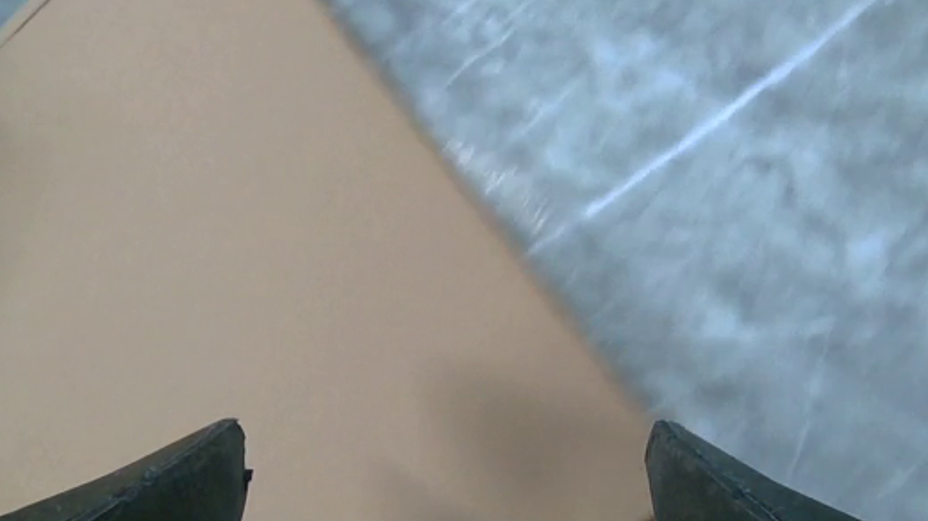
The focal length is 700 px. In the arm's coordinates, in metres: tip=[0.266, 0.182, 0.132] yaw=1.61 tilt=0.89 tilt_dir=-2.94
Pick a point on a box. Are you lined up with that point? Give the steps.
Box: at (168, 220)
Spot straight below the gripper: (495, 414)
Error right in the picture ≈ -0.106 m
Error up in the picture ≈ 0.060 m
Picture right, in the arm's axes = (cos(yaw), sin(yaw)) = (cos(1.61), sin(1.61)) = (-0.039, 0.999)
Picture up, in the arm's axes = (-sin(yaw), cos(yaw)) = (-0.999, -0.039)
Move = error right × picture right + error up × picture up = -0.106 × (-0.039, 0.999) + 0.060 × (-0.999, -0.039) = (-0.056, -0.108) m
New position = tip + move = (0.266, 0.182) + (-0.056, -0.108) = (0.210, 0.074) m
Distance to move = √((-0.056)² + (-0.108)²) = 0.122 m
Lined up (within 0.02 m)? 0.122 ≥ 0.02, so no
